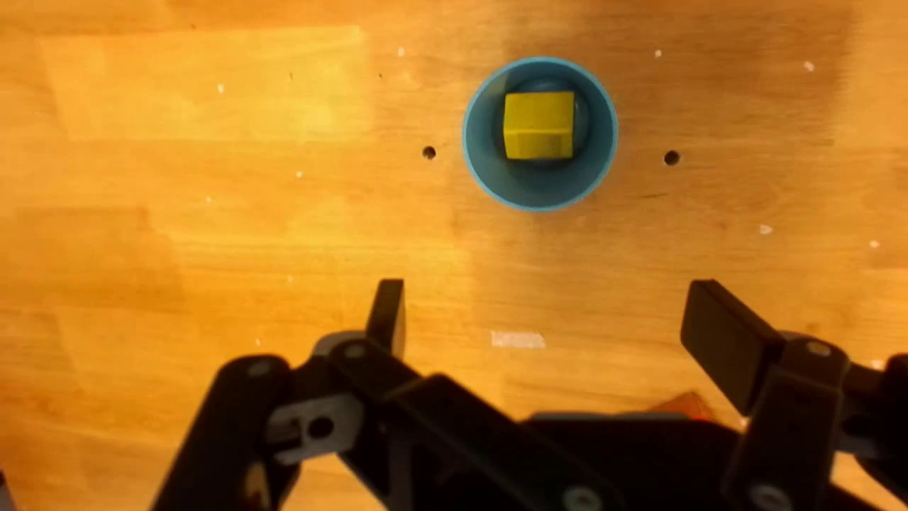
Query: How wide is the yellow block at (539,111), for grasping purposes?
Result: 4.3 centimeters
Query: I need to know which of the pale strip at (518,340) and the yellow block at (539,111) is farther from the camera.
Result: The pale strip
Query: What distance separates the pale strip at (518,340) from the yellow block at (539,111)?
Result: 18.2 centimeters
